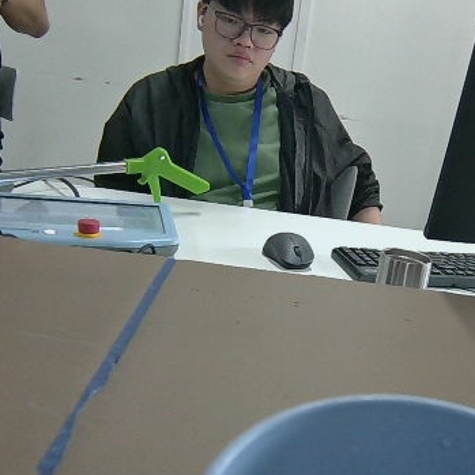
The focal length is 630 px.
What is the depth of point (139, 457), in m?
0.32
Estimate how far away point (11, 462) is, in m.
0.30
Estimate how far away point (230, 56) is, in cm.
132.1
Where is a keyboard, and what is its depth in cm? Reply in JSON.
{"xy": [455, 268], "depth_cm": 104.7}
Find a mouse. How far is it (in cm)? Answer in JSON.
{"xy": [289, 248], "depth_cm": 99.0}
